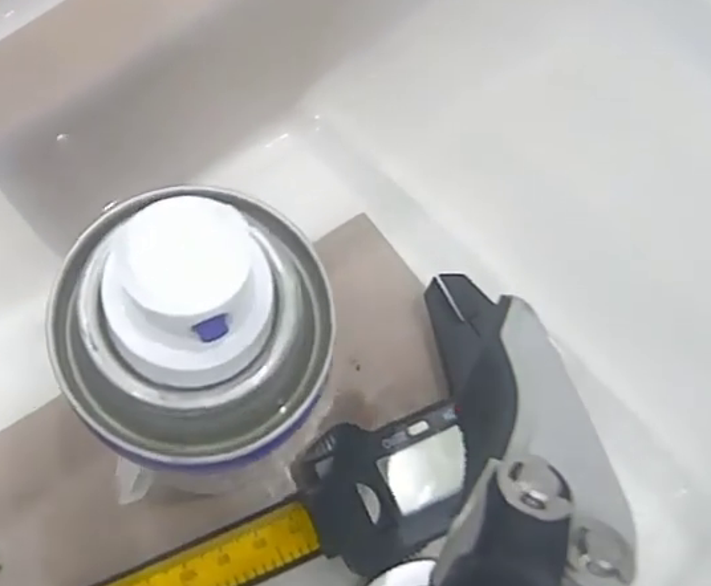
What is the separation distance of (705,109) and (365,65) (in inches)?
3.73

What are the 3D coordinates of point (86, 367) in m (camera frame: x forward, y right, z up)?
(0.084, -0.037, -0.011)

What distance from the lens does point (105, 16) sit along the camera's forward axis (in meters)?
0.117

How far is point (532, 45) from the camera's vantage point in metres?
0.152

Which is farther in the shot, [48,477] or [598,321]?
[598,321]

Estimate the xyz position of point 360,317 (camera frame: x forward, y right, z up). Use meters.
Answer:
(0.199, 0.001, -0.007)

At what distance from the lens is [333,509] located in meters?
0.163

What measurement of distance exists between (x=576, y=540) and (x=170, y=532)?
0.361 feet

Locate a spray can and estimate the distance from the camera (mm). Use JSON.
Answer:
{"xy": [193, 334], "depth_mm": 74}

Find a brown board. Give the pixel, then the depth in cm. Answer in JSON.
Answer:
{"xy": [27, 477], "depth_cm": 16.3}

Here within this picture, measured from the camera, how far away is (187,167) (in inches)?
7.62

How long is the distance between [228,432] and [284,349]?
1.4 centimetres

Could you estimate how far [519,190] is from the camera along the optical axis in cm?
19.4

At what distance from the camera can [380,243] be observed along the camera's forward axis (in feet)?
0.685

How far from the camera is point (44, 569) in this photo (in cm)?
15.7

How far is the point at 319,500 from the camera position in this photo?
0.164 meters

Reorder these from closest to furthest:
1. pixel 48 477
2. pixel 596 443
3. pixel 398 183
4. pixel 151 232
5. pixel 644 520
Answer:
pixel 151 232, pixel 596 443, pixel 48 477, pixel 644 520, pixel 398 183

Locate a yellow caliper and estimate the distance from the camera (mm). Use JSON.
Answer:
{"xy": [187, 566], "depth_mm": 159}

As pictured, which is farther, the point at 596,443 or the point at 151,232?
the point at 596,443

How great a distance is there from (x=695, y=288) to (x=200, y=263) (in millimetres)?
137
